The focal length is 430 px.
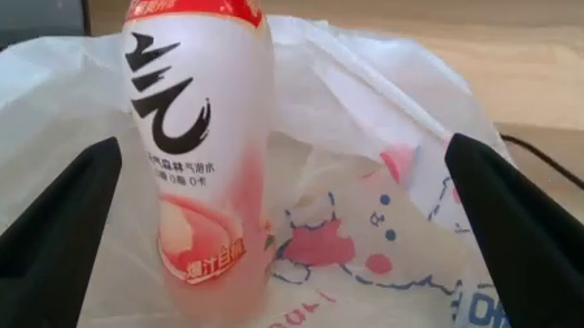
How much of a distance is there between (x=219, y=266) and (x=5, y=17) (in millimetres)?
344

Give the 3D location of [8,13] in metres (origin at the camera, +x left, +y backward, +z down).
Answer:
(0.266, -0.377, -0.142)

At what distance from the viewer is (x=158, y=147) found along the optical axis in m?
0.180

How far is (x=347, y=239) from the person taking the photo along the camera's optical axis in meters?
0.288

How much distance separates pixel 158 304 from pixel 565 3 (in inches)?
17.04

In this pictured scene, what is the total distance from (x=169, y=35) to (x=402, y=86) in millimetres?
148

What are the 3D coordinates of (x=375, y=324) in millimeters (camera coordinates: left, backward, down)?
(-46, -242, 90)

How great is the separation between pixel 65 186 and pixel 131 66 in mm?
88

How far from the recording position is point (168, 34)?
155 millimetres

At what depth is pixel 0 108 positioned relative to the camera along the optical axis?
14.1 cm

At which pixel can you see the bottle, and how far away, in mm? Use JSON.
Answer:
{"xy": [199, 154], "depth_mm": 178}

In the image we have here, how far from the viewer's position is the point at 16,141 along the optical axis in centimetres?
16.4

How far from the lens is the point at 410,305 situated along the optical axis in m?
0.254

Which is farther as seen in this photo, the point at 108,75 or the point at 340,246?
the point at 340,246

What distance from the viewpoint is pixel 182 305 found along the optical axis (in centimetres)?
22.7

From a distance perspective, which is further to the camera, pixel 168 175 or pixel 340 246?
pixel 340 246

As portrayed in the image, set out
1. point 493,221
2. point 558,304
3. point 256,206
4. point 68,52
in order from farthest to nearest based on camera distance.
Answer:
point 256,206
point 68,52
point 493,221
point 558,304

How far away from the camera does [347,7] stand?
451mm
